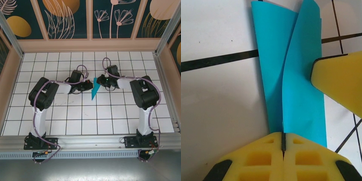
<question>Gripper pointing at the paper near <290, 62> with under 1 cm of offset from its axis?</question>
<answer>Nope.</answer>
<question>Compute the depth of the paper near <290, 62> in camera coordinates. Use cm. Digits only.</question>
<answer>10.8</answer>
